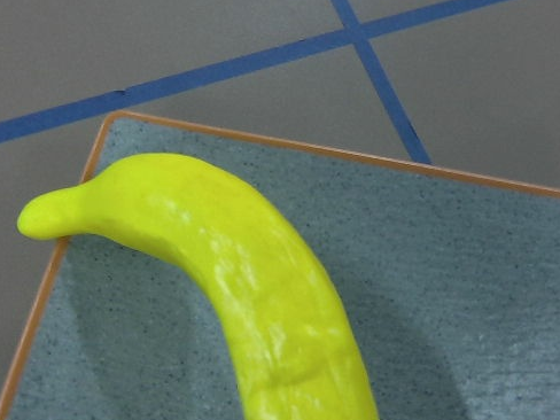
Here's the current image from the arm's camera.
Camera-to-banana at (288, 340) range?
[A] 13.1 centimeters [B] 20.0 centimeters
[A]

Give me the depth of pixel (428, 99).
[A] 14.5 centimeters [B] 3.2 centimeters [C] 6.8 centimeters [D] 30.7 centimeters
[D]

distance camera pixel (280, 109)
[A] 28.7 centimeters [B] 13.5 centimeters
[A]

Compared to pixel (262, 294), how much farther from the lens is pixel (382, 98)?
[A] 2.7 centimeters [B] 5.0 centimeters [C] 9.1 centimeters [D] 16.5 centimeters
[D]

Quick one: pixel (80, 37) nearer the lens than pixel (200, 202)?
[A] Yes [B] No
[B]

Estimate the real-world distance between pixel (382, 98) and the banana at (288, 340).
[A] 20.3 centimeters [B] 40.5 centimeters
[A]

